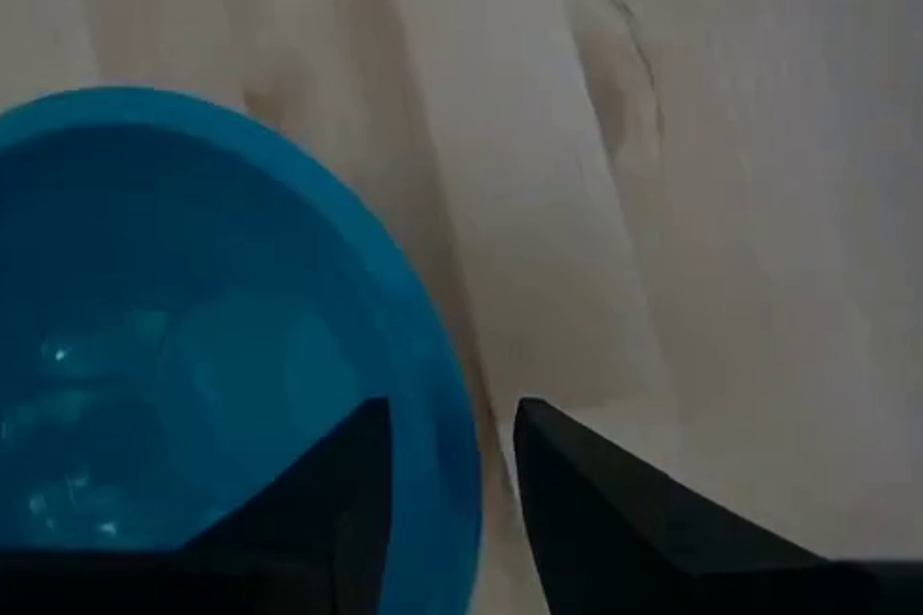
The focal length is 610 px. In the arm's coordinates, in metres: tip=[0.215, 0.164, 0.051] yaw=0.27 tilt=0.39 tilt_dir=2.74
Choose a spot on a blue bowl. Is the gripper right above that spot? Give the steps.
Blue bowl: at (151, 346)
Spot straight below the gripper: (460, 410)
Offset right in the image ≈ -0.098 m
Offset up in the image ≈ 0.000 m
Image right, in the arm's axes = (cos(yaw), sin(yaw)) = (cos(0.27), sin(0.27)) = (0.964, 0.267)
Image up, in the arm's axes = (-sin(yaw), cos(yaw)) = (-0.267, 0.964)
Move = offset right × image right + offset up × image up = -0.098 × (0.964, 0.267) + 0.000 × (-0.267, 0.964) = (-0.094, -0.026) m
Goal = tip + move = (0.215, 0.164) + (-0.094, -0.026) = (0.121, 0.138) m
Length of the move = √((-0.094)² + (-0.026)²) = 0.098 m
Lined up (within 0.02 m)? 0.098 ≥ 0.02, so no
